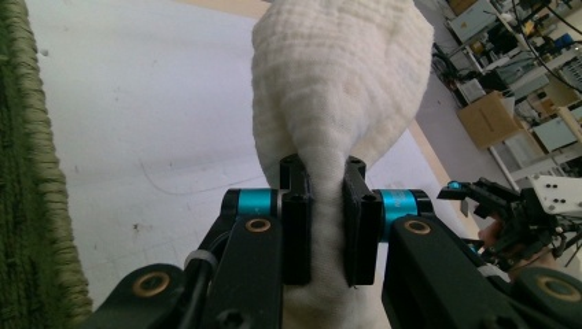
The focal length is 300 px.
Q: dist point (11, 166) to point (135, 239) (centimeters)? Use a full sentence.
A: The real-world distance between point (11, 166) and point (135, 239) is approximately 8.4 cm.
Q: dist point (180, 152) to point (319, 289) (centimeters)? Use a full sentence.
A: The real-world distance between point (180, 152) and point (319, 289) is approximately 20.6 cm.
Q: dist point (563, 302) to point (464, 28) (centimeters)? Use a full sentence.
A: The real-world distance between point (563, 302) and point (464, 28) is approximately 451.1 cm.
